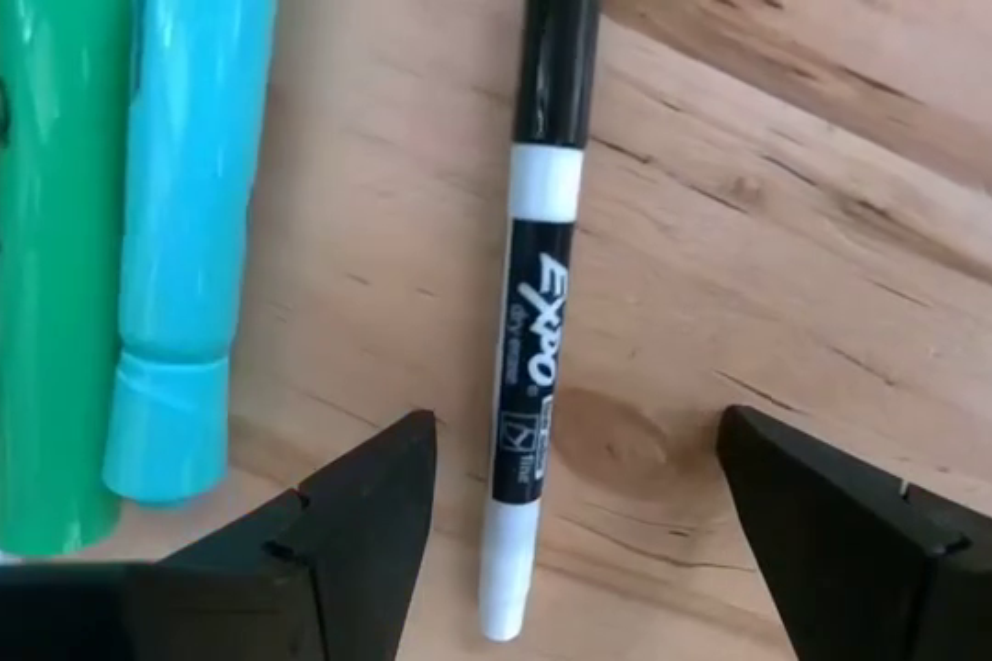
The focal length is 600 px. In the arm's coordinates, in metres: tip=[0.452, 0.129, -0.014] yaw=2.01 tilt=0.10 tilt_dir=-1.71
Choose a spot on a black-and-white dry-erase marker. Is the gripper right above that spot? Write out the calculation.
Black-and-white dry-erase marker: at (561, 37)
Spot straight below the gripper: (588, 433)
Offset right in the picture ≈ -0.005 m
Offset up in the picture ≈ 0.063 m
Picture right, in the arm's axes = (cos(yaw), sin(yaw)) = (cos(2.01), sin(2.01)) = (-0.425, 0.905)
Picture up, in the arm's axes = (-sin(yaw), cos(yaw)) = (-0.905, -0.425)
Move = offset right × picture right + offset up × picture up = -0.005 × (-0.425, 0.905) + 0.063 × (-0.905, -0.425) = (-0.055, -0.031) m
New position = tip + move = (0.452, 0.129) + (-0.055, -0.031) = (0.397, 0.098) m
Length of the move = √((-0.055)² + (-0.031)²) = 0.063 m
Lined up (within 0.02 m)? 0.063 ≥ 0.02, so no
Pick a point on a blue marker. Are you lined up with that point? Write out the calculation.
Blue marker: at (201, 37)
Spot straight below the gripper: (588, 433)
Offset right in the picture ≈ -0.047 m
Offset up in the picture ≈ 0.062 m
Picture right, in the arm's axes = (cos(yaw), sin(yaw)) = (cos(2.01), sin(2.01)) = (-0.425, 0.905)
Picture up, in the arm's axes = (-sin(yaw), cos(yaw)) = (-0.905, -0.425)
Move = offset right × picture right + offset up × picture up = -0.047 × (-0.425, 0.905) + 0.062 × (-0.905, -0.425) = (-0.036, -0.069) m
New position = tip + move = (0.452, 0.129) + (-0.036, -0.069) = (0.416, 0.060) m
Length of the move = √((-0.036)² + (-0.069)²) = 0.078 m
Lined up (within 0.02 m)? 0.078 ≥ 0.02, so no
